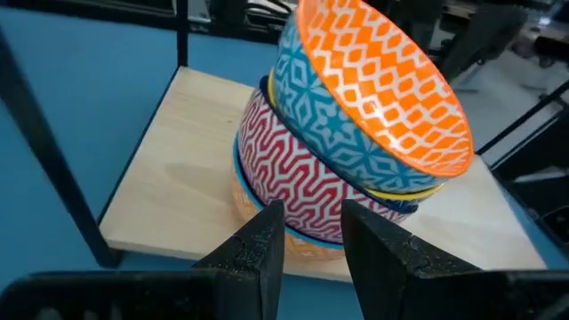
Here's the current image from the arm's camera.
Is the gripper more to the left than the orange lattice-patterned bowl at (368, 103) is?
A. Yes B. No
A
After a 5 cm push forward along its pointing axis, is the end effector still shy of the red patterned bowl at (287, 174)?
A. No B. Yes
A
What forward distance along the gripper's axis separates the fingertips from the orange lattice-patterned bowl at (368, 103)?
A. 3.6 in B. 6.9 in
A
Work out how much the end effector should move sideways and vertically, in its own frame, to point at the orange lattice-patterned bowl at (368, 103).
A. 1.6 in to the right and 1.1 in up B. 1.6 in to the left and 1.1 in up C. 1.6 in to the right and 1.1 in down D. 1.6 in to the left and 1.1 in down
A
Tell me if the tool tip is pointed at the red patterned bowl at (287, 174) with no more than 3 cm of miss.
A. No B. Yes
B
